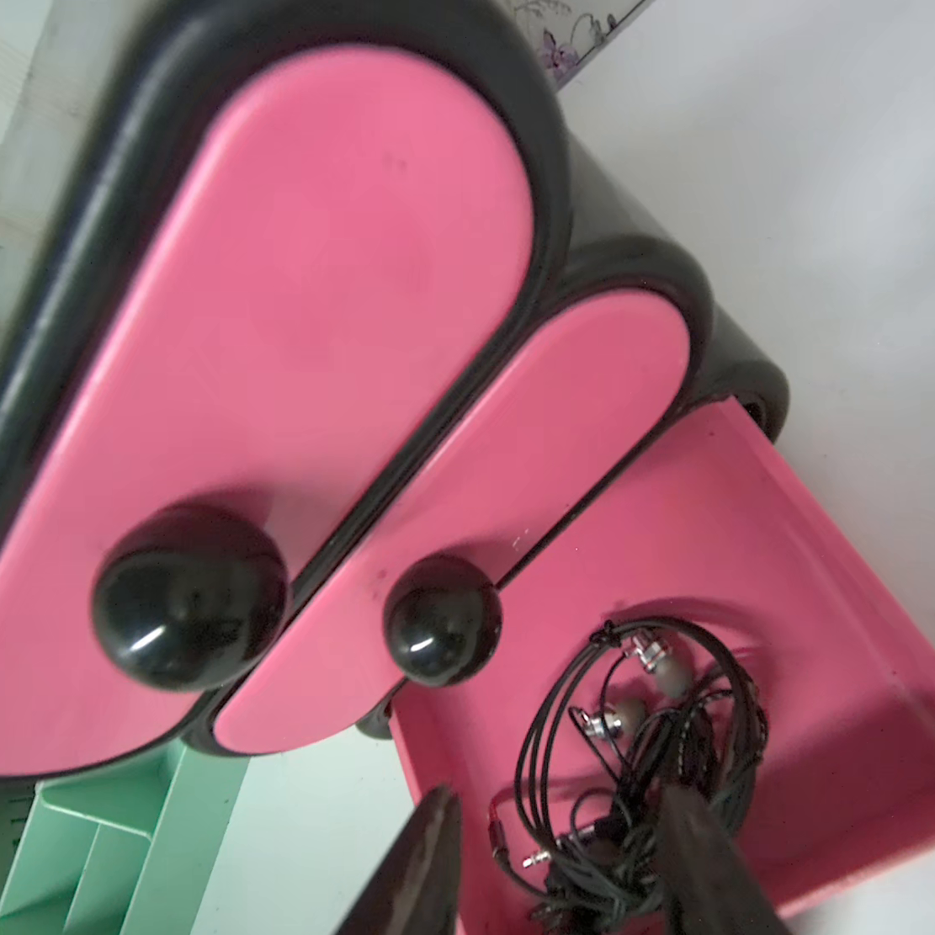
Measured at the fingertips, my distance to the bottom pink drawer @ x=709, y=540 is 119 millimeters.
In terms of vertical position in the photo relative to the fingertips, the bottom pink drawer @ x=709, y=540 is further up.
